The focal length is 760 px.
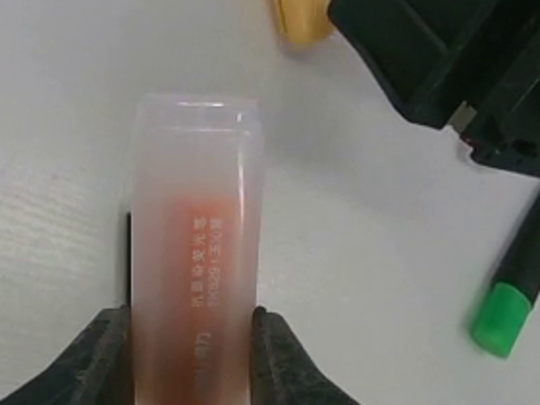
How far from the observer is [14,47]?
0.889ft

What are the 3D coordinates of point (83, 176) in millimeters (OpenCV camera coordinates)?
(-71, -10, 285)

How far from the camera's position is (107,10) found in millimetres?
292

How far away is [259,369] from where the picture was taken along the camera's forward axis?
0.363 feet

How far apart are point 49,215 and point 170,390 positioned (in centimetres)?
15.4

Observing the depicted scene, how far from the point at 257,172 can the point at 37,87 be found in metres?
0.16

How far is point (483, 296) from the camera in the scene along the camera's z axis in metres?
0.41

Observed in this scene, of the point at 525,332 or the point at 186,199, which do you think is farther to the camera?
the point at 525,332

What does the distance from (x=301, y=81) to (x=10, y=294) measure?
0.520 ft

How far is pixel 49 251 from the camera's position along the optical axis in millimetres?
276

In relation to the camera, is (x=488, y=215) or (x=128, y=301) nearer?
(x=128, y=301)

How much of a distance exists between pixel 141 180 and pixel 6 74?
157 mm

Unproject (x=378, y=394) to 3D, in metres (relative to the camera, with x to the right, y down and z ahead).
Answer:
(0.053, 0.094, 0.367)

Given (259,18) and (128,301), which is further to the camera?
(259,18)

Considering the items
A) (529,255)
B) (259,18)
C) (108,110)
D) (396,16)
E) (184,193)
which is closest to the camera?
(184,193)

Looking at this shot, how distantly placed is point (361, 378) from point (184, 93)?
160 millimetres

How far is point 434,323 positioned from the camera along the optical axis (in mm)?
389

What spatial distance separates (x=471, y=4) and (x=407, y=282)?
0.17m

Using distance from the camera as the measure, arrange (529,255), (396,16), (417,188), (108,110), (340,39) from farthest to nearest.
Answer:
(529,255)
(417,188)
(340,39)
(108,110)
(396,16)

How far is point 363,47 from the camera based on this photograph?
0.908 ft

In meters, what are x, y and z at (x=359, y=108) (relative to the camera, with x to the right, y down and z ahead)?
(0.042, -0.044, 0.363)

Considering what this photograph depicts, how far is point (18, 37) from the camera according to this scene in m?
0.27

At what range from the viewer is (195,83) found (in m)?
0.31
